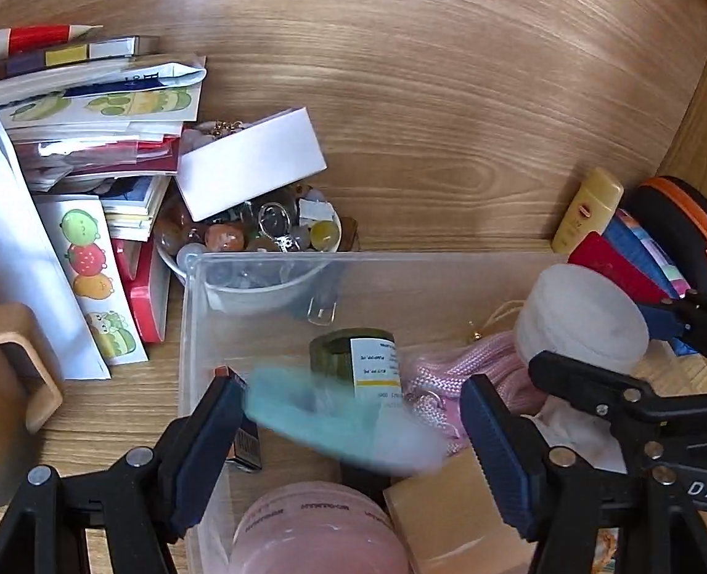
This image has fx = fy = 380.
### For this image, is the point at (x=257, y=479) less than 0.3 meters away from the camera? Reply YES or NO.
YES

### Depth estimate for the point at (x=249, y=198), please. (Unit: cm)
17.8 centimeters

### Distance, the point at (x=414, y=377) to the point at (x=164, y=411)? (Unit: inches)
5.2 inches

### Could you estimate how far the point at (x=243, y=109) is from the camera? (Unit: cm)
21.5 centimeters

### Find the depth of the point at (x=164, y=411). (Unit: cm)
17.3 centimeters

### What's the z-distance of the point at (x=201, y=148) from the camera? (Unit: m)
0.159 meters

